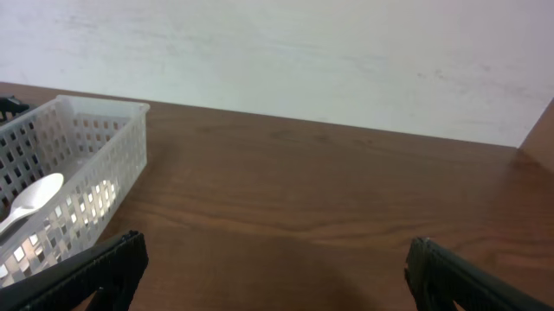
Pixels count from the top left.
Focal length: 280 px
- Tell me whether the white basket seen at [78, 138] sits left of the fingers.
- Yes
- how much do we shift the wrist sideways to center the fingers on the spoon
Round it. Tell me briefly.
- That's 27 cm left.
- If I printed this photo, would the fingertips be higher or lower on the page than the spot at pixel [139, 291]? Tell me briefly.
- In the photo, the fingertips appear higher than the spot at pixel [139, 291].
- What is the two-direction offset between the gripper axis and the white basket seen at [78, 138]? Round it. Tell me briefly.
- Shift 28 cm left and 7 cm down.
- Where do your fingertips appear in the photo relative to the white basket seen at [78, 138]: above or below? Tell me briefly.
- In the photo, the fingertips are below the white basket seen at [78, 138].
